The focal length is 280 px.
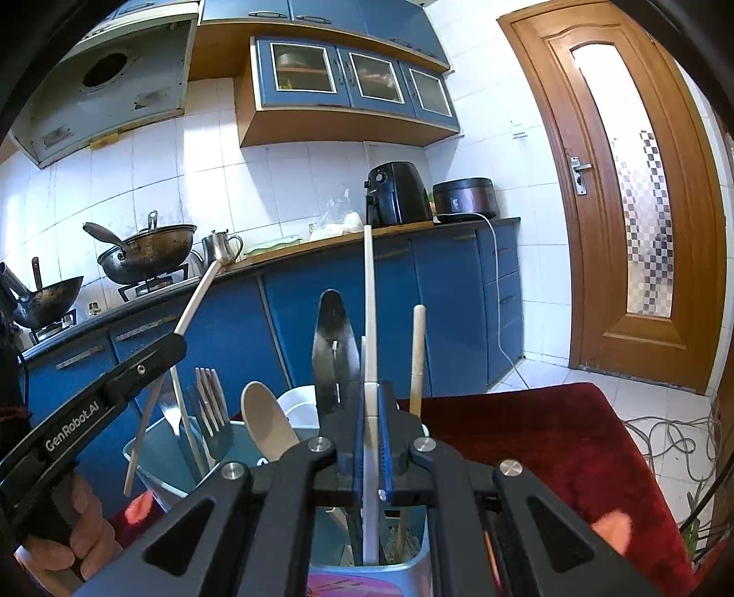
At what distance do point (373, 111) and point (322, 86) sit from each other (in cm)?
24.7

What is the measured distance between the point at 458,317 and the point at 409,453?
3.273 feet

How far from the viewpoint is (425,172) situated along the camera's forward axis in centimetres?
153.1

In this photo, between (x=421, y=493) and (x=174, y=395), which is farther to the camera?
(x=174, y=395)

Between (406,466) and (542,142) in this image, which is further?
(542,142)

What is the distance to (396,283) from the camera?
2.717 feet

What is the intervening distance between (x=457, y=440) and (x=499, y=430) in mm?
51

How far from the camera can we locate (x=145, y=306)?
0.449 meters

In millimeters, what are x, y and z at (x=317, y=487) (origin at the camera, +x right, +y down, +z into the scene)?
(-14, 46, 66)

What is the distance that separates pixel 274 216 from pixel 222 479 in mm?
1180

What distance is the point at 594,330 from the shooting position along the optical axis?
1.055 meters

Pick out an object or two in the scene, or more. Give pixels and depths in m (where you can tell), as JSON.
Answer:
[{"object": "dark red cloth", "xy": [542, 441], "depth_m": 0.237}, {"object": "metal spatula", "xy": [333, 335], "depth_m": 0.127}, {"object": "metal jug", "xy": [223, 248], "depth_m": 0.880}, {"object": "air fryer", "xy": [397, 193], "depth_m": 1.018}, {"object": "wooden door", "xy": [638, 183]}, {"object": "wooden stick", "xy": [418, 349], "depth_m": 0.122}]

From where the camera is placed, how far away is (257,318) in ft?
1.990

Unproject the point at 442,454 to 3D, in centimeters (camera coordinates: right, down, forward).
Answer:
(2.2, 4.0, 7.4)

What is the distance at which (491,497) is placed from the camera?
62 mm

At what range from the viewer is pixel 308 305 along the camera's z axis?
676 mm

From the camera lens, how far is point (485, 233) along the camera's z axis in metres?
1.079

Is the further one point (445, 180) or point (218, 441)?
point (445, 180)
